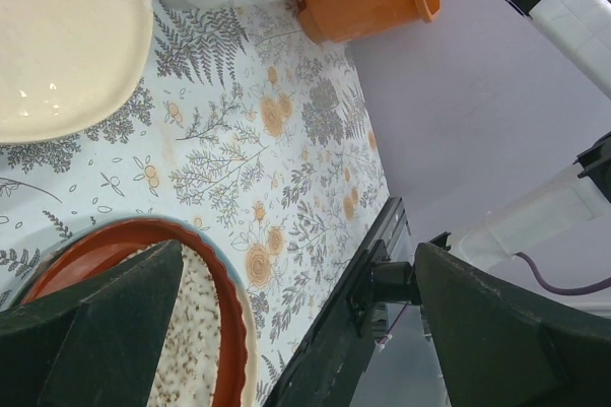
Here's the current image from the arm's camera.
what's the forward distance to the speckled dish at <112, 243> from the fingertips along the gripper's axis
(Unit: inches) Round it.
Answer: 2
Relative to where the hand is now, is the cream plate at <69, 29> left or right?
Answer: left
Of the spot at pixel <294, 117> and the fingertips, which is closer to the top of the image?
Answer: the spot at pixel <294, 117>
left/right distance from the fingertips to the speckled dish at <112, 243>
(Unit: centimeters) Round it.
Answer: 11 to the left
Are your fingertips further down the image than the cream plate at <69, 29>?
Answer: yes
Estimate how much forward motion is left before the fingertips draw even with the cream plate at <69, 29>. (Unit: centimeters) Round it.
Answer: 11
